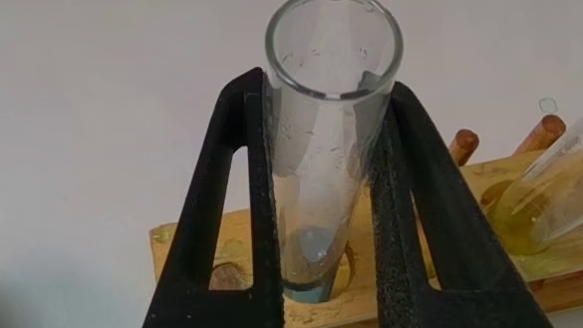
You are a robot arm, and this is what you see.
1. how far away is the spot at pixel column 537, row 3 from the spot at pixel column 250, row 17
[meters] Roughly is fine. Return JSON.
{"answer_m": 0.15}
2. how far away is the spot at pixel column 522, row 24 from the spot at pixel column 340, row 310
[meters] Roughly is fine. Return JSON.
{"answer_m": 0.22}
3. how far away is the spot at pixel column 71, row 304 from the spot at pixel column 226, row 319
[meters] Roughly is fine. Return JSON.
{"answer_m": 0.20}
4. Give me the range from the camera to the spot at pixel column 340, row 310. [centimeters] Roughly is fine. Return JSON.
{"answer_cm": 17}
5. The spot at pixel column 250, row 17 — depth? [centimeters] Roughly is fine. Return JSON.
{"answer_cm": 32}
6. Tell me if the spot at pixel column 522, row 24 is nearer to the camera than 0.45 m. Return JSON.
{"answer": true}
